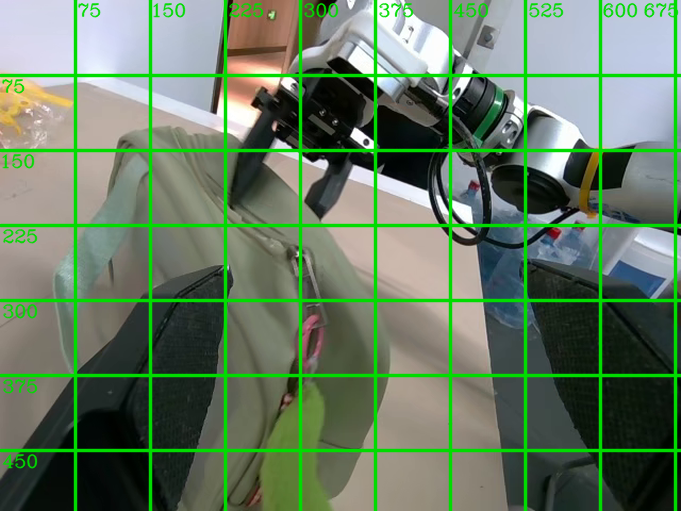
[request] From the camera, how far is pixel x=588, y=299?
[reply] 7.6 cm
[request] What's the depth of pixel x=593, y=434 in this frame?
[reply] 7.5 cm
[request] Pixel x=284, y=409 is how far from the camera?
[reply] 16.5 cm
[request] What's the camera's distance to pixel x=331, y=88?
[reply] 24.9 cm
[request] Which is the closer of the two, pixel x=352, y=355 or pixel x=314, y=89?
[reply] Pixel x=352, y=355
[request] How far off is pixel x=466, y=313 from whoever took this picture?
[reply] 48.4 cm
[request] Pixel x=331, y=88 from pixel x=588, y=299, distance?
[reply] 21.1 cm
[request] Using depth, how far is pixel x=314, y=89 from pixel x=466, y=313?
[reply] 33.1 cm
